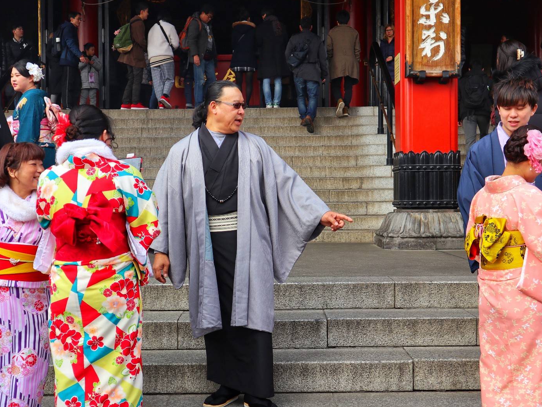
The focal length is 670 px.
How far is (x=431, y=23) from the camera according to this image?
655cm

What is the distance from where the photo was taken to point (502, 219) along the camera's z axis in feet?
9.82

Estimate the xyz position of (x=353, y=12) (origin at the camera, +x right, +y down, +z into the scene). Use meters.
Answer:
(1.47, -3.42, 12.10)

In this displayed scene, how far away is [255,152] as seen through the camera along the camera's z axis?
11.7ft

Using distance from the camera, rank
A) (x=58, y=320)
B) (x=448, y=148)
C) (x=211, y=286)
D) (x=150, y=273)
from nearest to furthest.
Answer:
1. (x=58, y=320)
2. (x=211, y=286)
3. (x=150, y=273)
4. (x=448, y=148)

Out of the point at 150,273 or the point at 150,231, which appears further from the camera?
the point at 150,273

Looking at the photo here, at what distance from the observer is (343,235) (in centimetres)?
729

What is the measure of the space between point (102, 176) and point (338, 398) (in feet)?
5.92

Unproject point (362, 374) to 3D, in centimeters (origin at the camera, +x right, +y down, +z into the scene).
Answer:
(52, 97, 379)

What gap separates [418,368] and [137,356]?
1.68 m

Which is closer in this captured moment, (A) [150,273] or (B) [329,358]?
(B) [329,358]

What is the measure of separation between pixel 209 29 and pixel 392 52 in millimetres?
2946

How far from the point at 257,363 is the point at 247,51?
24.9ft

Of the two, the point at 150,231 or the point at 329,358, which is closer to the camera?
the point at 150,231

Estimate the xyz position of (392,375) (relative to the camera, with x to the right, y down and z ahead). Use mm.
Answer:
(692, 981, 3789)

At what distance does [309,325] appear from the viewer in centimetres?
409

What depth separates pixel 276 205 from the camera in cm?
360

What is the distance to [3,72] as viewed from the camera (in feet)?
32.2

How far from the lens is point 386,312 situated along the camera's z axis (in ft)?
14.2

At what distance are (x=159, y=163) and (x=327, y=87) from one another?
485 cm

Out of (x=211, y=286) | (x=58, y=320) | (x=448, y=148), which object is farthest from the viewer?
(x=448, y=148)

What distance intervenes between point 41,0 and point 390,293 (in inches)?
356

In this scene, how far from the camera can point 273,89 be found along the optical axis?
1040cm
